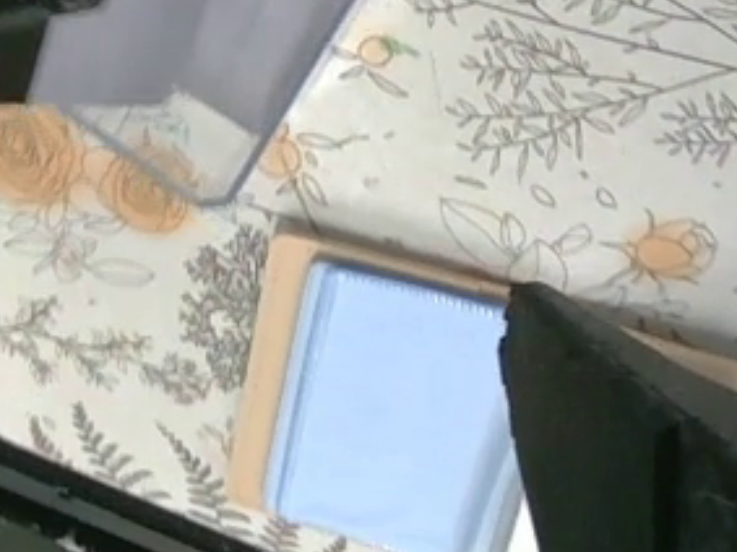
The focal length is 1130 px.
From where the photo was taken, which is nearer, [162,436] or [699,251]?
[699,251]

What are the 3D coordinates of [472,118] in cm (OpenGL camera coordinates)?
(2.6, 4.1, -29.2)

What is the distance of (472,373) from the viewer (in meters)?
0.319

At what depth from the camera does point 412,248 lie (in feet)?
1.032

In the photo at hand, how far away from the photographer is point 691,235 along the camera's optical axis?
0.296 m

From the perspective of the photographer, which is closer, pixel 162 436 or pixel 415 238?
pixel 415 238

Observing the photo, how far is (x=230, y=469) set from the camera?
36.8cm

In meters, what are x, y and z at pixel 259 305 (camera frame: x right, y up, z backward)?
(-0.032, -0.008, -0.326)

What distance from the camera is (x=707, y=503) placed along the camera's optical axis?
91 mm

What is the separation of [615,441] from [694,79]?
0.608ft

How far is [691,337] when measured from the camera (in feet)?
1.019

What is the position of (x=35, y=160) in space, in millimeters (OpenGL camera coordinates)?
(-100, 35, -327)

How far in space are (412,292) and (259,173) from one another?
54 mm

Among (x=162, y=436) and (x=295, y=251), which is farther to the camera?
(x=162, y=436)

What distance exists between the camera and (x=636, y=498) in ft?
0.347

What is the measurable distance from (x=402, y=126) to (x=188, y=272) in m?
0.082

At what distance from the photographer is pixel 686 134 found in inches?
11.15

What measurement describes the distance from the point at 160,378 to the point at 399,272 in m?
0.094

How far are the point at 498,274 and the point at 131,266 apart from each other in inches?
4.31

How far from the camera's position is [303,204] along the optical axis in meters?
0.315

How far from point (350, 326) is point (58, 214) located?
0.314 feet
